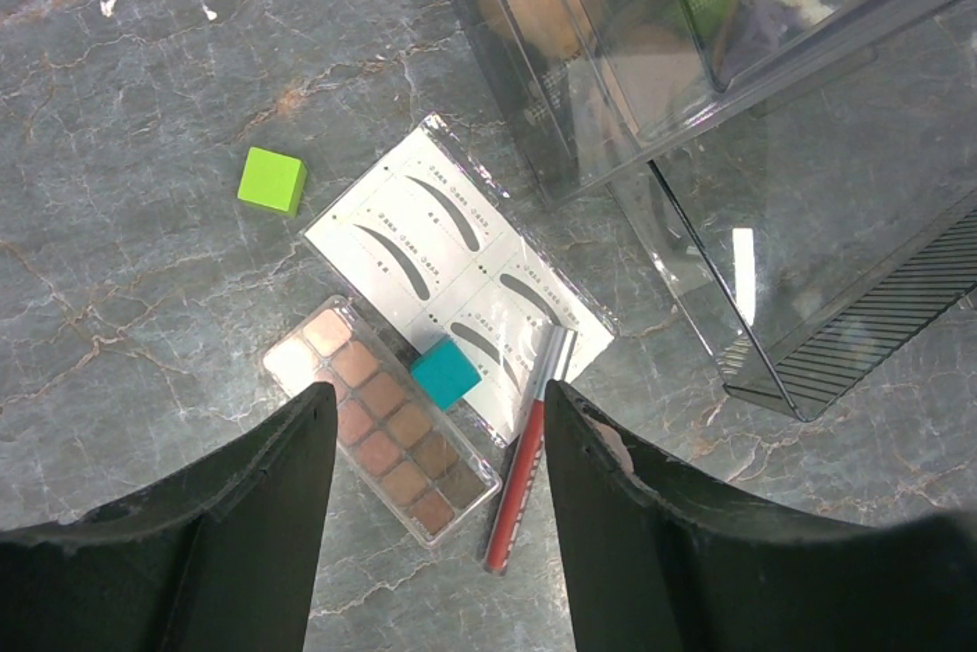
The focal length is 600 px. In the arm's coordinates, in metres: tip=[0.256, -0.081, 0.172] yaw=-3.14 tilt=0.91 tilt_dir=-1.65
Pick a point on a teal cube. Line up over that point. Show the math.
Teal cube: at (446, 374)
Spot straight below the gripper: (408, 366)
Error right in the picture ≈ 0.018 m
Error up in the picture ≈ -0.004 m
Picture right, in the arm's axes = (cos(yaw), sin(yaw)) = (cos(-3.14), sin(-3.14)) = (-1.000, -0.002)
Picture up, in the arm's axes = (-sin(yaw), cos(yaw)) = (0.002, -1.000)
Move = error right · picture right + error up · picture up = 0.018 · (-1.000, -0.002) + (-0.004) · (0.002, -1.000) = (-0.018, 0.004) m
Target = tip + move = (0.256, -0.081) + (-0.018, 0.004) = (0.238, -0.077) m
Distance to move = √((-0.018)² + 0.004²) = 0.018 m
Lined up already (within 0.02 m)? 0.018 < 0.02, so yes
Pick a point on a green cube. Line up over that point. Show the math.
Green cube: at (274, 171)
Spot straight below the gripper: (408, 366)
Error right in the picture ≈ -0.062 m
Error up in the picture ≈ 0.090 m
Picture right, in the arm's axes = (cos(yaw), sin(yaw)) = (cos(-3.14), sin(-3.14)) = (-1.000, -0.002)
Picture up, in the arm's axes = (-sin(yaw), cos(yaw)) = (0.002, -1.000)
Move = error right · picture right + error up · picture up = -0.062 · (-1.000, -0.002) + 0.090 · (0.002, -1.000) = (0.062, -0.090) m
Target = tip + move = (0.256, -0.081) + (0.062, -0.090) = (0.318, -0.171) m
Distance to move = √(0.062² + (-0.090)²) = 0.109 m
Lined up already (within 0.02 m)? 0.109 ≥ 0.02, so no
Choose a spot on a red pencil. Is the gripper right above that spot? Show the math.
Red pencil: at (560, 339)
Spot straight below the gripper: (408, 366)
Error right in the picture ≈ 0.081 m
Error up in the picture ≈ 0.013 m
Picture right, in the arm's axes = (cos(yaw), sin(yaw)) = (cos(-3.14), sin(-3.14)) = (-1.000, -0.002)
Picture up, in the arm's axes = (-sin(yaw), cos(yaw)) = (0.002, -1.000)
Move = error right · picture right + error up · picture up = 0.081 · (-1.000, -0.002) + 0.013 · (0.002, -1.000) = (-0.081, -0.013) m
Target = tip + move = (0.256, -0.081) + (-0.081, -0.013) = (0.175, -0.094) m
Distance to move = √((-0.081)² + (-0.013)²) = 0.082 m
Lined up (within 0.02 m)? 0.082 ≥ 0.02, so no
